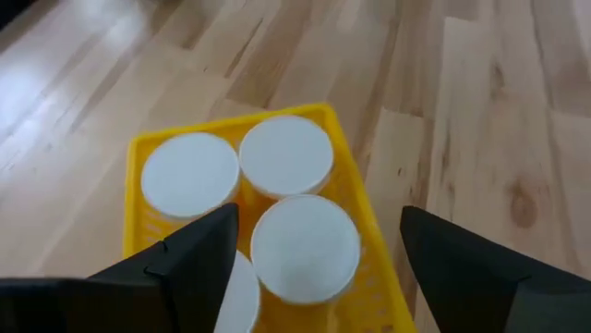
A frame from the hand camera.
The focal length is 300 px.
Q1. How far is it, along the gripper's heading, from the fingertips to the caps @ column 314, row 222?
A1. About 0.5 in.

